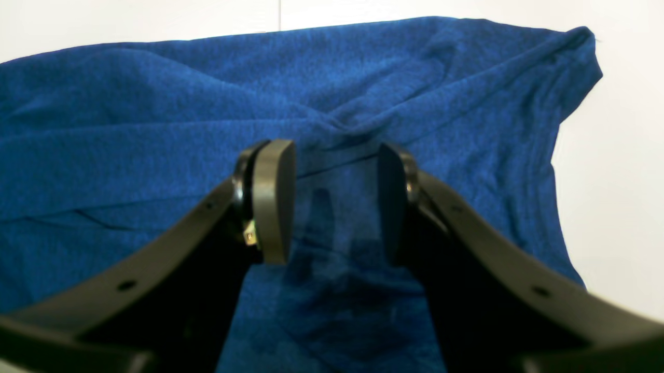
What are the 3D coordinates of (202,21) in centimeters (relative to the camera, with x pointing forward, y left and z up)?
(19.7, 9.1, 11.5)

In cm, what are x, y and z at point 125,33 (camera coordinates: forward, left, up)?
(20.4, 15.0, 11.1)

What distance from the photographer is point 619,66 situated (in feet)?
0.554

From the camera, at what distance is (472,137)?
173 mm

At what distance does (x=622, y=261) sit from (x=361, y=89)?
0.193 m

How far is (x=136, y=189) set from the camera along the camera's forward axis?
0.629ft

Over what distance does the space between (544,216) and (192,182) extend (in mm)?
221

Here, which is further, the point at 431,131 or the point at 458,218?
the point at 431,131

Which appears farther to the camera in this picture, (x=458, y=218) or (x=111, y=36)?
(x=111, y=36)

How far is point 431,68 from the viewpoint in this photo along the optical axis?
6.83 inches

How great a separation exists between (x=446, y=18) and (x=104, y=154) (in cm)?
24.3

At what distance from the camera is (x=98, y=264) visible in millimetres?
203

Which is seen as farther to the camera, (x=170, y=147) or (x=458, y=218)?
(x=170, y=147)

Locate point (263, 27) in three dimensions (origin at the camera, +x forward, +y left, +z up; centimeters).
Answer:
(19.2, 4.7, 10.8)

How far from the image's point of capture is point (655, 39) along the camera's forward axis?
0.544 ft

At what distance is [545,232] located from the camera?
169 millimetres

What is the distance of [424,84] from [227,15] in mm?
141

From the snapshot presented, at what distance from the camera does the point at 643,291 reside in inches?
6.78

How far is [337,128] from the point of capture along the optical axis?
0.160m

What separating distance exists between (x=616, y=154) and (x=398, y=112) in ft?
0.448

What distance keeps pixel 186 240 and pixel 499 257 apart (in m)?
0.072
